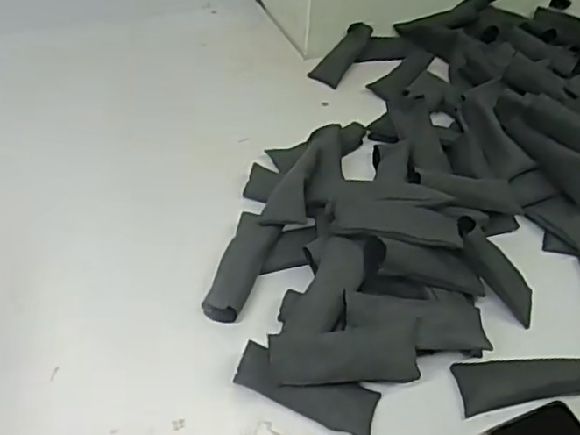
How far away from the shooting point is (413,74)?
2.455 ft

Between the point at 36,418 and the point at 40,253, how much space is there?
16.2 cm

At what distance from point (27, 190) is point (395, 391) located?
393mm

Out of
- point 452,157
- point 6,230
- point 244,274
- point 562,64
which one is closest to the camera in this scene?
point 244,274

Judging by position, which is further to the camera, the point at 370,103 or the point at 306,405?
the point at 370,103

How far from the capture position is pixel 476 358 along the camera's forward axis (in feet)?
1.569

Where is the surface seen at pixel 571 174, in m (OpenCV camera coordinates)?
(0.262, -0.040, 0.565)

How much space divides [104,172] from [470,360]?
0.389 meters

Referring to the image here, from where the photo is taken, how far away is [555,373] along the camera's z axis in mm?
459

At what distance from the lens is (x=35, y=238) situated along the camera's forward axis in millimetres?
546

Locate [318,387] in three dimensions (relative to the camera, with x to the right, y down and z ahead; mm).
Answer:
(20, 122, 437)

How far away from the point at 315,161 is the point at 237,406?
23.9 cm

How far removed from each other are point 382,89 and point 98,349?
17.76 inches

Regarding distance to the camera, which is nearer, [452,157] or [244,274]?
[244,274]

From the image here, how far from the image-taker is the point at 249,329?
48.6 centimetres

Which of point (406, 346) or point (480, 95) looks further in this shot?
point (480, 95)

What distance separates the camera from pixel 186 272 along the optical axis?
52.9cm

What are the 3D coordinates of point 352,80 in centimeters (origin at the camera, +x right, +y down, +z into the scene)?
(7.8, -17.0, 75.2)

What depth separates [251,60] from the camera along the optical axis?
76.2 cm

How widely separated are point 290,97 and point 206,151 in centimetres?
13.9

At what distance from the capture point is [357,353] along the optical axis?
423 millimetres

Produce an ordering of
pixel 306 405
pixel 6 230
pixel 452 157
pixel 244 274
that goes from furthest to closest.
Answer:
1. pixel 452 157
2. pixel 6 230
3. pixel 244 274
4. pixel 306 405

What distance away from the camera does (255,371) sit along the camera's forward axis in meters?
0.431
